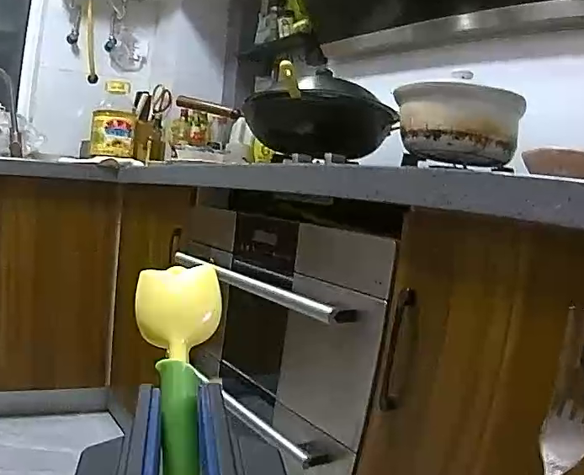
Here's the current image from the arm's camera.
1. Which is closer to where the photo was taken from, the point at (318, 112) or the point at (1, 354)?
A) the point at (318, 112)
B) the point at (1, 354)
A
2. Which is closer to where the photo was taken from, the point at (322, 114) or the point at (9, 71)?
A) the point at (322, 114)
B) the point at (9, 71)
A
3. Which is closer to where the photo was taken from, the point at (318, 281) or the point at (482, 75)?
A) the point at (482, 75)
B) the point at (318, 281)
B
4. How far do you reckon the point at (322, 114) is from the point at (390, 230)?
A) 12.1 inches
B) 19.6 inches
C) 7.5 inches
B
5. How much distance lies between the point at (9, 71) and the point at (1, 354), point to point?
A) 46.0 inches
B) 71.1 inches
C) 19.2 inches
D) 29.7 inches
A
